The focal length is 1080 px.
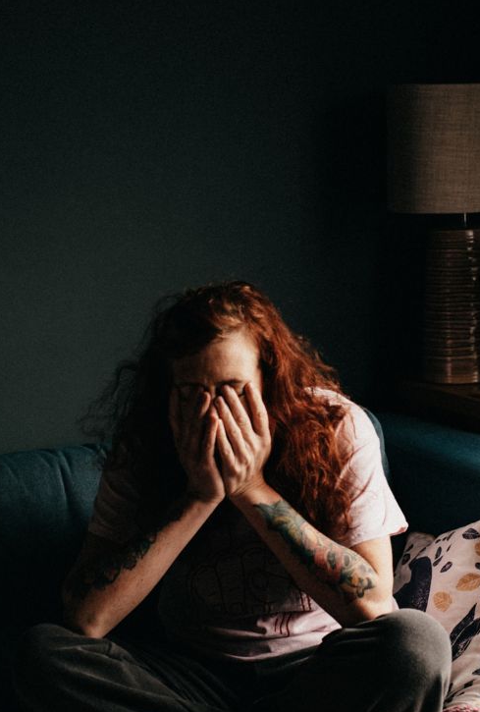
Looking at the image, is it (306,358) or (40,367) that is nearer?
(306,358)

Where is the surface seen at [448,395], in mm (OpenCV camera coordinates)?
(483, 91, 2510)

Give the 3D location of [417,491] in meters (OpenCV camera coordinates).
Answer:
(0.38, 0.29, 2.30)

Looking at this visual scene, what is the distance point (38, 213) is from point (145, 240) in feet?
0.82

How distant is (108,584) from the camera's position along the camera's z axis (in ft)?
5.72

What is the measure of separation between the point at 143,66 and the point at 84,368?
0.67 metres

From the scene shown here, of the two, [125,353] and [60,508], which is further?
[125,353]

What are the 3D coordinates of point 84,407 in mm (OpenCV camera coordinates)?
(-341, 112, 2385)

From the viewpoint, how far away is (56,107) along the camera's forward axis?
2.28 metres

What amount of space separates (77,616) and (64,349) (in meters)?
0.76

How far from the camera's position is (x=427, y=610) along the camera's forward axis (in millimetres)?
2022

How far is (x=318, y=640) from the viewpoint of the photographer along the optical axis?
1784 millimetres

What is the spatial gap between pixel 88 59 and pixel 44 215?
0.34 meters

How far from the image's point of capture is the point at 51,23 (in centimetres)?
225

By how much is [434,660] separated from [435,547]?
21.8 inches

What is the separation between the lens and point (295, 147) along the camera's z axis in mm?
2579

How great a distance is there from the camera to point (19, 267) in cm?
228

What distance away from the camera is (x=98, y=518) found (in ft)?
5.98

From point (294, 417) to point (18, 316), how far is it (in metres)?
0.77

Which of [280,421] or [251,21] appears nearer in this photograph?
[280,421]

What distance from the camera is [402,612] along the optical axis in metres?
1.62
